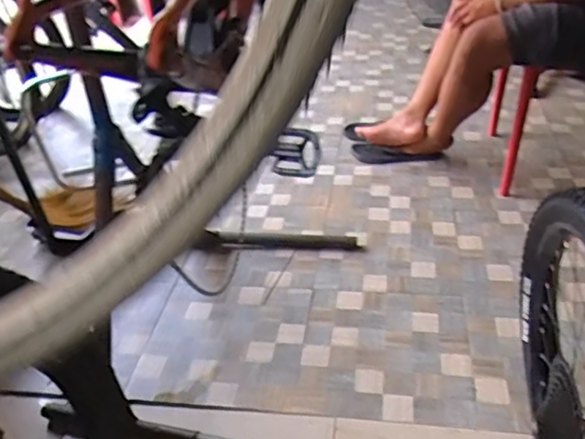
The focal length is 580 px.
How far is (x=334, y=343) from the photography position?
4.647 feet

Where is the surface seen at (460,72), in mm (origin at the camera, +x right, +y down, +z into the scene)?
(501, -438, 1720)

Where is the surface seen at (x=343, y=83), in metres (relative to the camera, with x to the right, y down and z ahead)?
(0.243, -0.650, 2.760)

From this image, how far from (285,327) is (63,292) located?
1.157m

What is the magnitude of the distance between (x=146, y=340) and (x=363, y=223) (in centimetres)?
75.2

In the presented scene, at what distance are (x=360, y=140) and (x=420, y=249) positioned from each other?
63.1cm

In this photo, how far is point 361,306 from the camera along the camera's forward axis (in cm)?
152.3

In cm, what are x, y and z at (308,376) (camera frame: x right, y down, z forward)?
(3.8, 36.6, 134.3)

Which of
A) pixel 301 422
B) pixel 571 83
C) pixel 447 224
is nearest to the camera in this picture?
pixel 301 422

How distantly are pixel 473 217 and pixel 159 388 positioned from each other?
3.468 ft

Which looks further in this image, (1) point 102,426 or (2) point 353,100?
(2) point 353,100

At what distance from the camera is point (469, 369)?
132.2cm

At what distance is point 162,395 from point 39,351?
3.439ft

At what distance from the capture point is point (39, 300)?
33.6cm

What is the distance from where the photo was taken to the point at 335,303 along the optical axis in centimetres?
153.9

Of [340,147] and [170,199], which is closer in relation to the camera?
[170,199]

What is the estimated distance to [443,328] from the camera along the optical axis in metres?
1.443

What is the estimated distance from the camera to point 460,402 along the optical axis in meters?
1.266

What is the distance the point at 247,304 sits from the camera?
1557 millimetres

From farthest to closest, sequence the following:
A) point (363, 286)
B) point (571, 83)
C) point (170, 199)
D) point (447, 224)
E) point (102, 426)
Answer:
1. point (571, 83)
2. point (447, 224)
3. point (363, 286)
4. point (102, 426)
5. point (170, 199)

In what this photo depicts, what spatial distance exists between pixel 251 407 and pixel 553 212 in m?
0.774

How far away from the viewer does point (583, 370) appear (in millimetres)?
826
